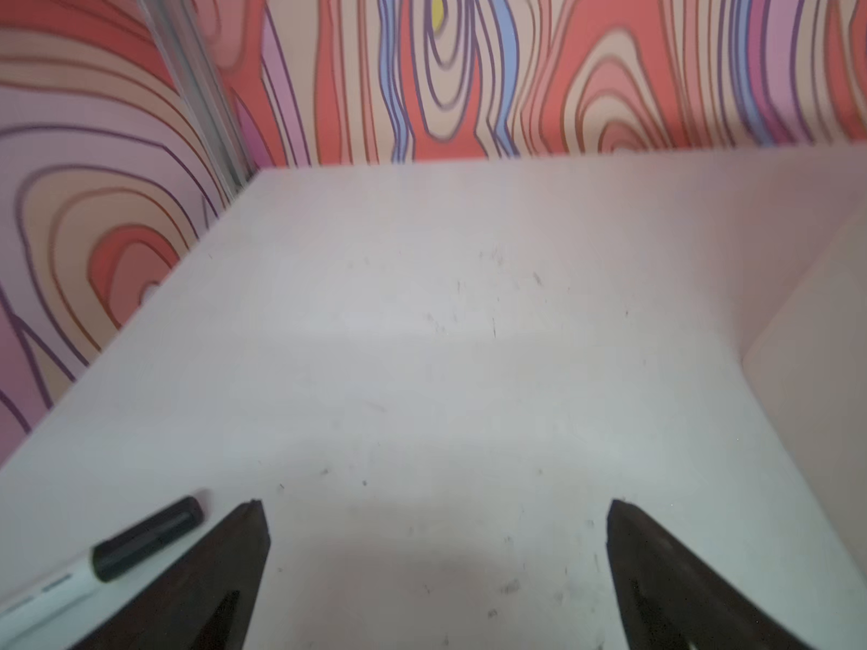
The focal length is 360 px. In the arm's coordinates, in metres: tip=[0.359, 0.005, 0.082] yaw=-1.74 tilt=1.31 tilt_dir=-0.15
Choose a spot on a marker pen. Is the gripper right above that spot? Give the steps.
Marker pen: pixel (71, 583)
Spot straight below the gripper: (447, 600)
Error right in the picture ≈ -0.155 m
Error up in the picture ≈ 0.006 m
Picture right, in the arm's axes = (cos(yaw), sin(yaw)) = (cos(-1.74), sin(-1.74)) = (-0.168, -0.986)
Picture up, in the arm's axes = (-sin(yaw), cos(yaw)) = (0.986, -0.168)
Move = error right × picture right + error up × picture up = -0.155 × (-0.168, -0.986) + 0.006 × (0.986, -0.168) = (0.032, 0.152) m
New position = tip + move = (0.359, 0.005) + (0.032, 0.152) = (0.391, 0.157) m
Length of the move = √(0.032² + 0.152²) = 0.155 m
Lined up (within 0.02 m)? 0.155 ≥ 0.02, so no
